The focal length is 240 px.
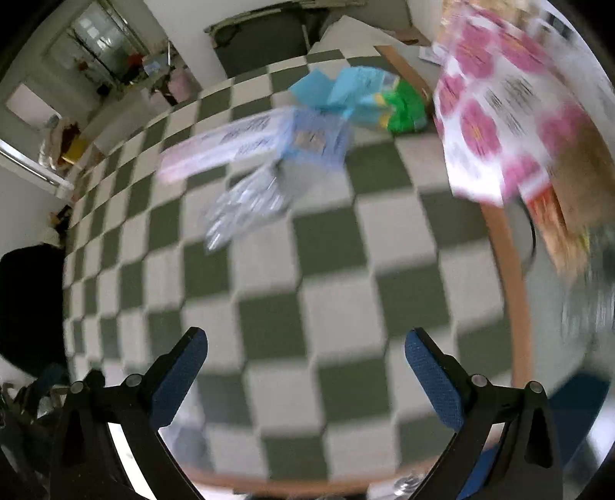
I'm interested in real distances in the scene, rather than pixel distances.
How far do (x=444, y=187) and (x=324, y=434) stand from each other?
31.2 centimetres

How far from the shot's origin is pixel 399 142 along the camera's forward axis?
266 mm

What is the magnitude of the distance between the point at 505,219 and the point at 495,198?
0.065 meters

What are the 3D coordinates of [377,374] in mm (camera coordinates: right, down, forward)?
(71, 114, 212)

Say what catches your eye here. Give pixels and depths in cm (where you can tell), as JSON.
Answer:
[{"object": "carton", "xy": [223, 148], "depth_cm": 27.8}, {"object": "blue wrapper", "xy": [346, 94], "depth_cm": 25.8}, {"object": "clear bag", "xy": [246, 208]}]

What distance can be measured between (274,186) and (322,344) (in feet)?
0.623

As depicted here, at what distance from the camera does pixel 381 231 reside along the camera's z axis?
245 millimetres

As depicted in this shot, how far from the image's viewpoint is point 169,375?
7.0 cm

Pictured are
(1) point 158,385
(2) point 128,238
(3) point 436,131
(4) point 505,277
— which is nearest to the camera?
(1) point 158,385

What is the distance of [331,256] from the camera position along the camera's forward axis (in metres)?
0.248

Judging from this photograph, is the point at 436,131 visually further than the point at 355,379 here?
Yes

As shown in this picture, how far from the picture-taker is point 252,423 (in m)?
0.219

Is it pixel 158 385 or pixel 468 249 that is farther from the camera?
pixel 468 249

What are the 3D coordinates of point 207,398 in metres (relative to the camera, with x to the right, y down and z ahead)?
(-0.119, 0.166, 0.233)

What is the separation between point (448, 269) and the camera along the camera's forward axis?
223 millimetres

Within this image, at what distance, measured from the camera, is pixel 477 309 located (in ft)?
0.676

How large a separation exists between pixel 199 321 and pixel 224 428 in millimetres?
137

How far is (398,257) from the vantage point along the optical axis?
0.236 meters
